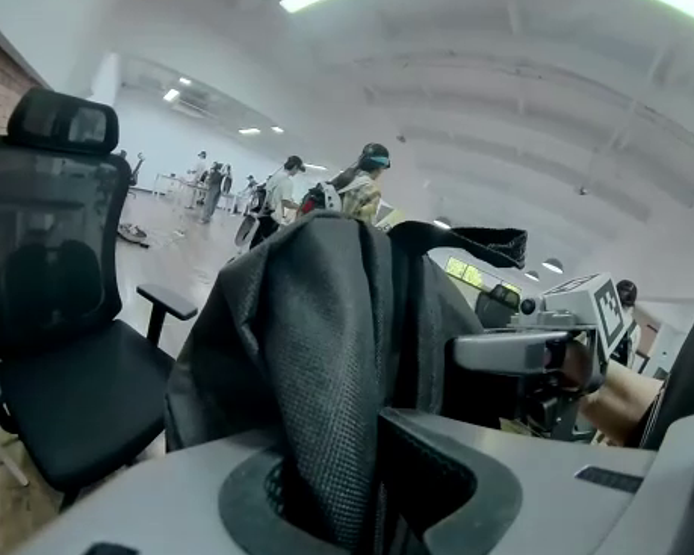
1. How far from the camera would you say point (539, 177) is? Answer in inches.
122.6
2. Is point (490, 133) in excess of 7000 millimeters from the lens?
No.
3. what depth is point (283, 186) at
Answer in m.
2.536
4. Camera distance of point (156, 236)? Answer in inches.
107.4
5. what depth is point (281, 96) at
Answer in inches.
112.8
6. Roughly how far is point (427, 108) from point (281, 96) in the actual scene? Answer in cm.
223.0
